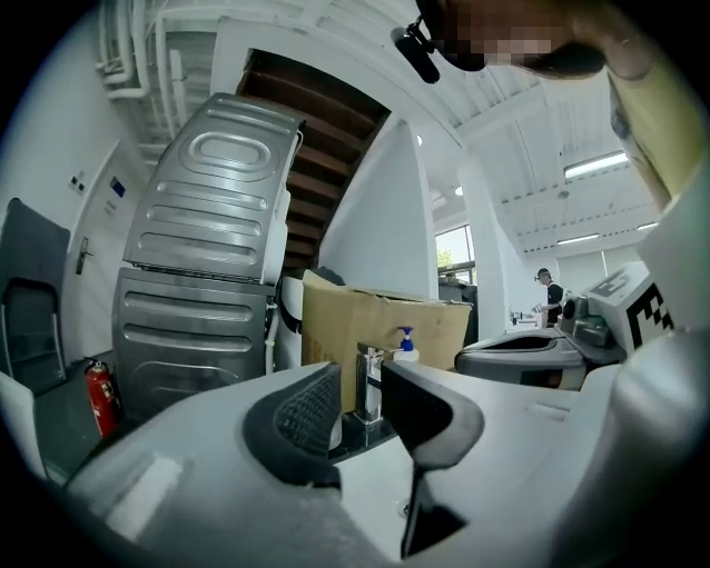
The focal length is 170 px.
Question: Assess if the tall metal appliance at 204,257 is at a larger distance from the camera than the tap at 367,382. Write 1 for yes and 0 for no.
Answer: 1

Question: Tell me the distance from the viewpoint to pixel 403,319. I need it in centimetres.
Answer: 41.4

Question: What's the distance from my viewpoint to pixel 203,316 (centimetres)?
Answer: 37.9

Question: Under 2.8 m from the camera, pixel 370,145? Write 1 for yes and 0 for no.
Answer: 1

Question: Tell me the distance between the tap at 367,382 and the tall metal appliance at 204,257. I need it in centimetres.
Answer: 54.3

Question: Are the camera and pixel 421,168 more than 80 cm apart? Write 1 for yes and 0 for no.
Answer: 1

